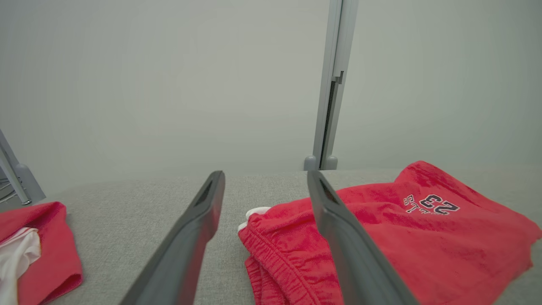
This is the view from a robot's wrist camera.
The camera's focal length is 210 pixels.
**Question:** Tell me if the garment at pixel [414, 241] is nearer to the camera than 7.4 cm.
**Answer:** nope

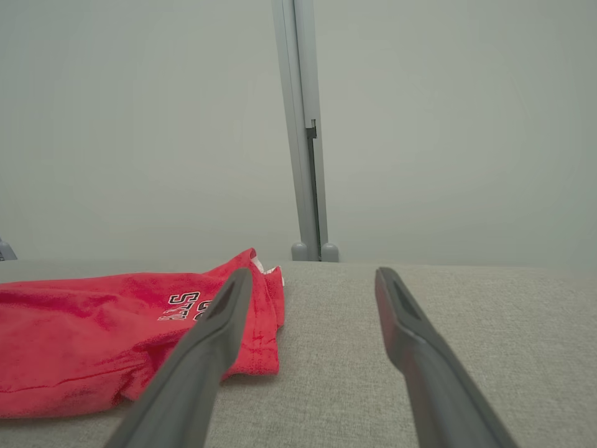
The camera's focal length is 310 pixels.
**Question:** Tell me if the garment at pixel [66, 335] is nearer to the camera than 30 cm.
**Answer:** yep

